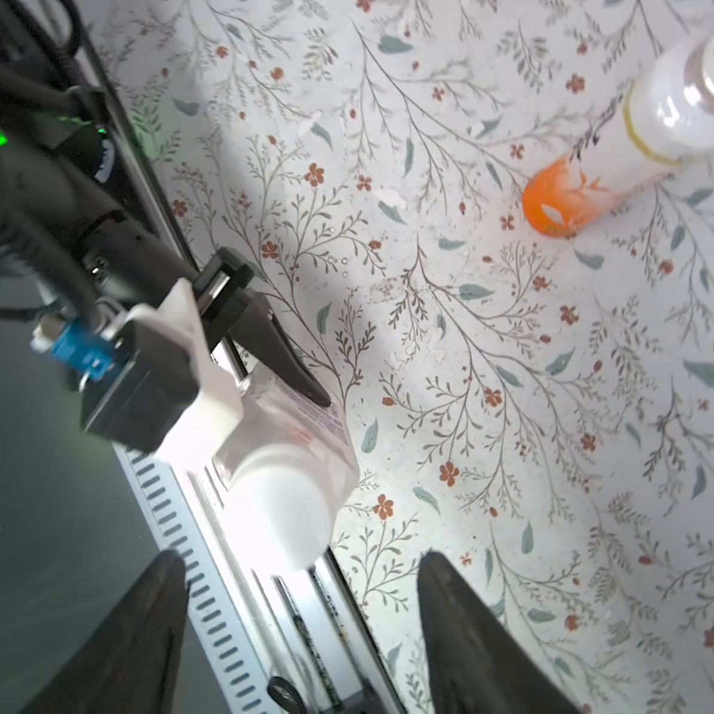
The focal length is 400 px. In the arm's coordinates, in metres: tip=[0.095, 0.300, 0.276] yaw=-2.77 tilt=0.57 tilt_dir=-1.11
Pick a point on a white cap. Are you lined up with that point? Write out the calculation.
White cap: at (296, 531)
Where the gripper would land: (313, 494)
Gap right in the picture ~ -0.008 m
Gap up in the picture ~ -0.014 m
Picture right, in the arm's axes = (cos(yaw), sin(yaw)) = (cos(-2.77), sin(-2.77)) = (-0.932, -0.363)
Picture up, in the arm's axes = (-sin(yaw), cos(yaw)) = (0.363, -0.932)
Move = gap right * picture right + gap up * picture up = -0.008 * (-0.932, -0.363) + (-0.014) * (0.363, -0.932) = (0.002, 0.016) m
Target = tip + move = (0.095, 0.300) + (0.002, 0.016) = (0.097, 0.316) m
Distance to move = sqrt(0.002**2 + 0.016**2) = 0.016 m
Lined up (within 0.02 m)? 0.016 < 0.02, so yes
